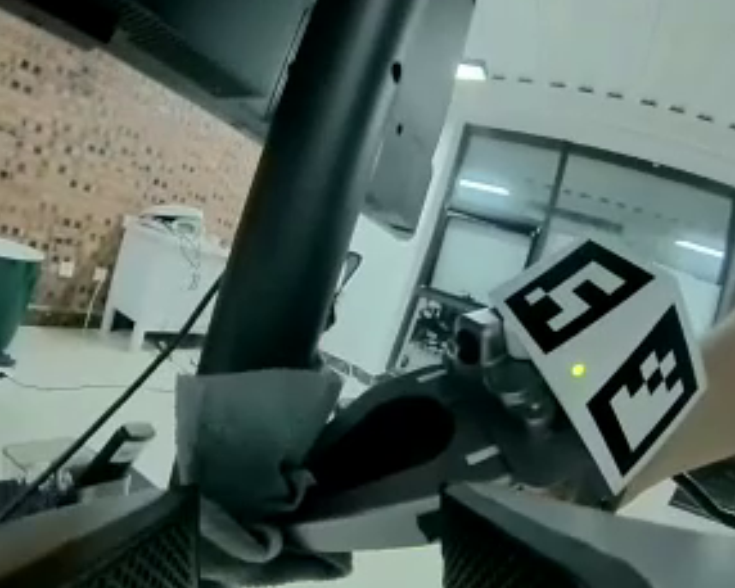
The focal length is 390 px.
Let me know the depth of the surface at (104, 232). About 227 cm
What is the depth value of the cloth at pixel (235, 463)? About 13 cm
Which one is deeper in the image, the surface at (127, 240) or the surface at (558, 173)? The surface at (558, 173)
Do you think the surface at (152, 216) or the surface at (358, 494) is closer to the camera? The surface at (358, 494)
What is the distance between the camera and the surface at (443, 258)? About 375 cm
